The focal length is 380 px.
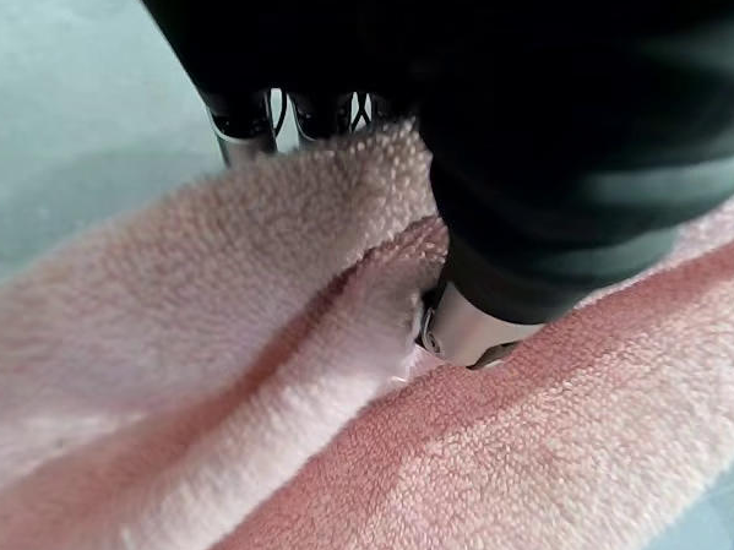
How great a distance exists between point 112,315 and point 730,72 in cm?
13.9

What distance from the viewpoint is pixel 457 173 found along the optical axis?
6.2 cm

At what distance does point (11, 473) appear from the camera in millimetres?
122

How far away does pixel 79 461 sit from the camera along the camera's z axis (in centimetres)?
12.4

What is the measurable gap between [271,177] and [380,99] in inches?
1.53

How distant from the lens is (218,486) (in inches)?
4.77

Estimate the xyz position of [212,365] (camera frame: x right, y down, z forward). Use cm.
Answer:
(-4.8, 2.9, 12.2)

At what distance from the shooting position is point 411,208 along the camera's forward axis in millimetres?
119

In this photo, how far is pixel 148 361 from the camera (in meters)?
0.119

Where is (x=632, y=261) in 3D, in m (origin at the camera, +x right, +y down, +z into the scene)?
(0.042, -0.002, 0.059)

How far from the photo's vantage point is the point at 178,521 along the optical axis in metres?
0.119

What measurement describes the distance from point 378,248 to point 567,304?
62 millimetres

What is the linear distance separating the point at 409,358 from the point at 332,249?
0.045m

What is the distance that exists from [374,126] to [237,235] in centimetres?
5.3

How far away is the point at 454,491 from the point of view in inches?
4.49

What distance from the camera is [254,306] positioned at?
11.8cm

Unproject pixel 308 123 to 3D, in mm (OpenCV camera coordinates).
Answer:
(-18, -47, 121)

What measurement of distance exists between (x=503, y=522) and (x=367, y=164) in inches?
4.45
